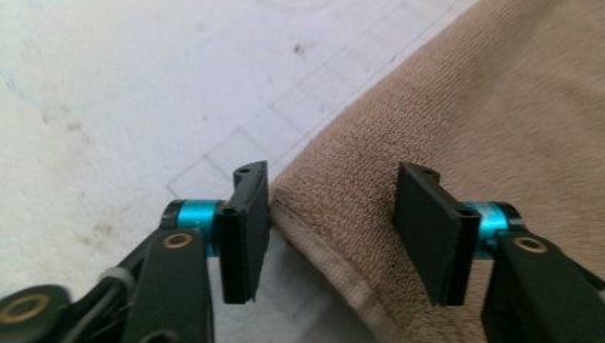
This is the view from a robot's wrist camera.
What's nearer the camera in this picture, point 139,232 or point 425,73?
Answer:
point 139,232
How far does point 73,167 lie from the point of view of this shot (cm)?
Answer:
12.7 centimetres
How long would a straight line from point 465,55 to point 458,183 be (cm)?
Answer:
7.8 centimetres
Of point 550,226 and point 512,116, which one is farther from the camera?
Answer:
point 512,116
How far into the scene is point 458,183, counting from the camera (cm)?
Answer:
11.7 centimetres
